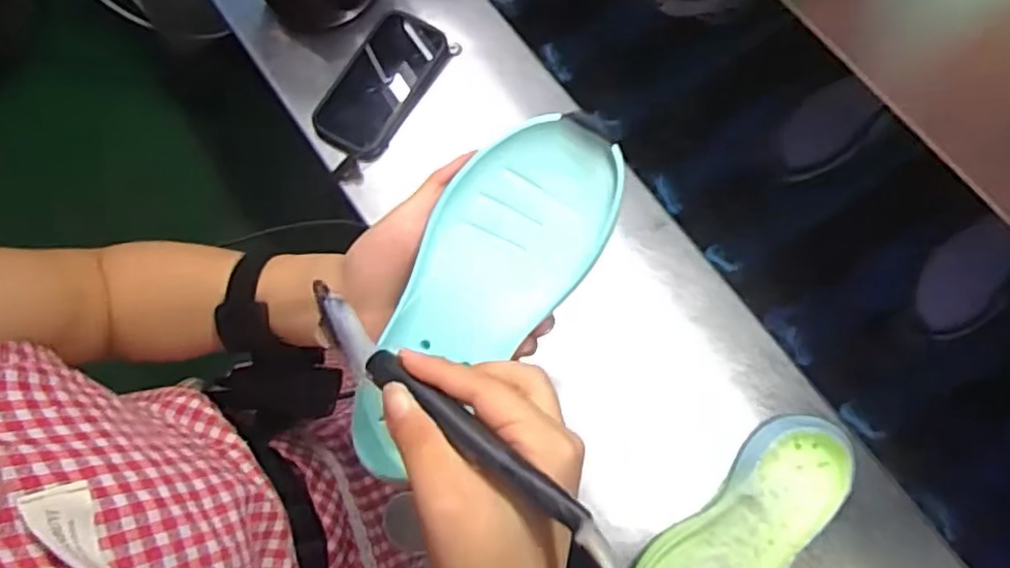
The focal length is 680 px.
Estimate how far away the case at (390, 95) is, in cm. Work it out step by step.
Opposite edges: (426, 22), (337, 148)
Actual size: about 15.7 cm
Size in pixels = sqrt((426 - 337)^2 + (148 - 22)^2) = 154 px
Distance from the camera = focal length * actual size / size in pixels = 680 * 15.7 / 154 = 69.3 cm
